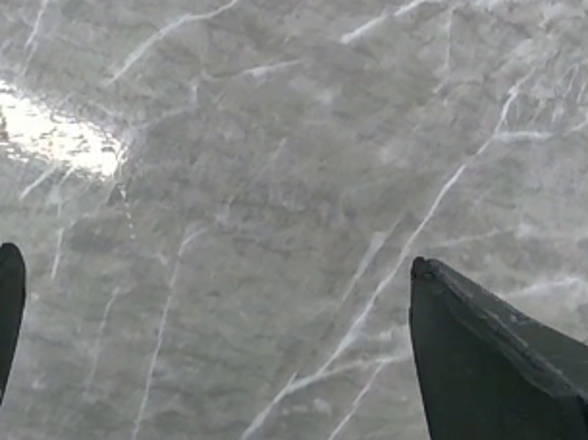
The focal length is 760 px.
point (334, 217) camera depth (mm) = 325
point (334, 217) ↔ point (278, 350) distance (mm) = 61
measured depth of point (322, 246) (mm) = 323
depth to point (83, 195) (mm) = 293
